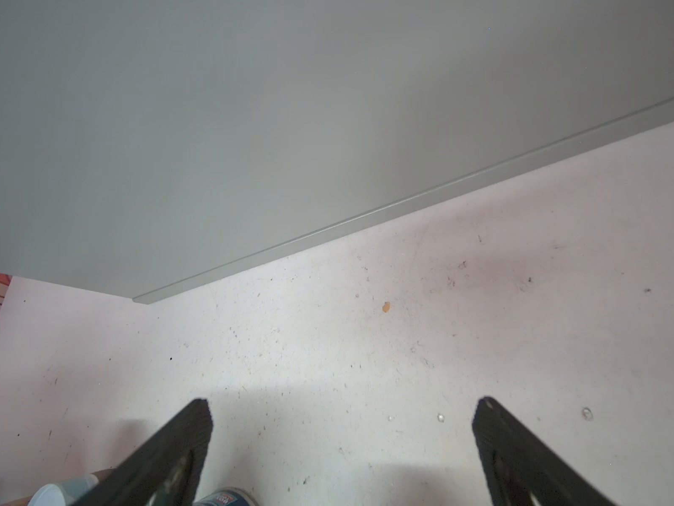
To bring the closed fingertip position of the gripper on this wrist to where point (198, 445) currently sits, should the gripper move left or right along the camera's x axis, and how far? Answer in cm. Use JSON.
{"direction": "left", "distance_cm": 4.1}

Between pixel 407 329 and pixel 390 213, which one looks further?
pixel 390 213

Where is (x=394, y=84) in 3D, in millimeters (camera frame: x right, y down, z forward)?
(27, -75, 133)

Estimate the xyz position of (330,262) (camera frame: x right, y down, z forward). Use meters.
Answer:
(-0.006, 0.008, 0.257)

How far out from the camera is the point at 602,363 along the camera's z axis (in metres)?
0.155

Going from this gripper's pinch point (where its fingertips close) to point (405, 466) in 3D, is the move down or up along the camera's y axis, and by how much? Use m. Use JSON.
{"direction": "down", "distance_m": 0.080}

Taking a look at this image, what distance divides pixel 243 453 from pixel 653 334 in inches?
11.37

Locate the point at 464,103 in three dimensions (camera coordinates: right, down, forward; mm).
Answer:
(68, -74, 148)

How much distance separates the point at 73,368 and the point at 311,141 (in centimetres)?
46.6

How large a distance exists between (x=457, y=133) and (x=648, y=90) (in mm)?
104

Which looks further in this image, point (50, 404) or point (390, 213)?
point (50, 404)

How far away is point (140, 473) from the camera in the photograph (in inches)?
2.42

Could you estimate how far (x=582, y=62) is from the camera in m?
0.134

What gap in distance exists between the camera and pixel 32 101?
0.121 meters

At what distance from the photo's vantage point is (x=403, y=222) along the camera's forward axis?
0.774 feet

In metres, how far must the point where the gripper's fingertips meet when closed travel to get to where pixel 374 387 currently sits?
0.123

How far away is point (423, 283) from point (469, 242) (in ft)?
0.143

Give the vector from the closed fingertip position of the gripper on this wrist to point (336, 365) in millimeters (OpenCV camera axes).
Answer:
(-1, 33, 131)

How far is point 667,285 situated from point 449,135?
0.467 feet

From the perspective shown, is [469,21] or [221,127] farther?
[221,127]

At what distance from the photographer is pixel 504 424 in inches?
3.20

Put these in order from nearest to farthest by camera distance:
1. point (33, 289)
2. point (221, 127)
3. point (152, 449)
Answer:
point (152, 449) < point (221, 127) < point (33, 289)

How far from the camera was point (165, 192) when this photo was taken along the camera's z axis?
183mm

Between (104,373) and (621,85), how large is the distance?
53.9 cm

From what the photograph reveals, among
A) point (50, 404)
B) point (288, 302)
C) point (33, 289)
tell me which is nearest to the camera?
point (288, 302)

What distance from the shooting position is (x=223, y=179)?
17.8cm

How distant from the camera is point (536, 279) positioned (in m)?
0.181
